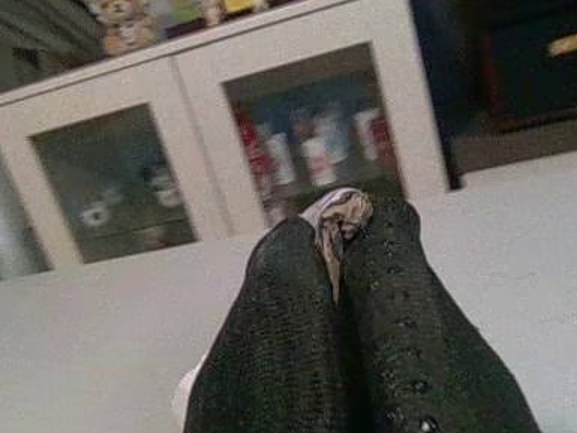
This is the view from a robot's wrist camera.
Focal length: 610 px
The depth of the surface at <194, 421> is 6.4 centimetres.
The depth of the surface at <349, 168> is 105.7 centimetres.
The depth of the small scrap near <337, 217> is 9.0 centimetres.
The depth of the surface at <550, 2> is 87.3 centimetres.
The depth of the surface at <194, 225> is 107.0 centimetres.
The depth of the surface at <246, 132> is 102.1 centimetres.
